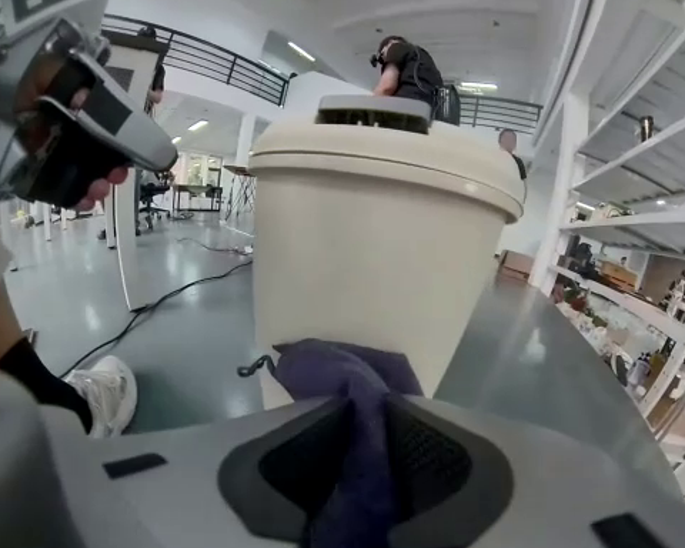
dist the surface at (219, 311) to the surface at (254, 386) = 34cm
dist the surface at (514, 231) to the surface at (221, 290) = 590cm
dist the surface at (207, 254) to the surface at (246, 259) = 26cm
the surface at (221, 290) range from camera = 78cm
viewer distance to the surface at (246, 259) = 122cm
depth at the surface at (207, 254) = 122cm
